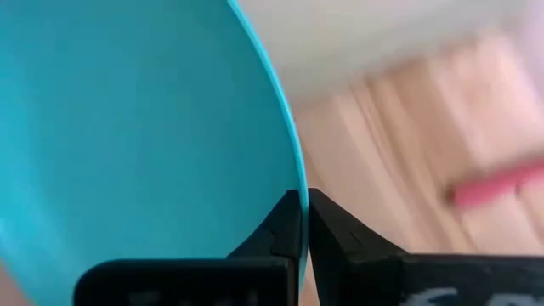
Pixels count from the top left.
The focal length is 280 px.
The spot at 207,28 sits 105 mm from the camera.
Measured point to point, the spot at 171,250 and the spot at 207,28 are 110 mm apart.
Comparing the spot at 164,120 with the spot at 363,247, the object at greater depth is the spot at 164,120.
Between the spot at 317,119 and the spot at 113,204, the one that comes first in depth is the spot at 113,204.
Comparing how far the spot at 171,250 and the spot at 479,172 are from the camera, the nearer is the spot at 171,250.
A string stretched from the spot at 164,120 to the spot at 363,247 would measure 105 mm.
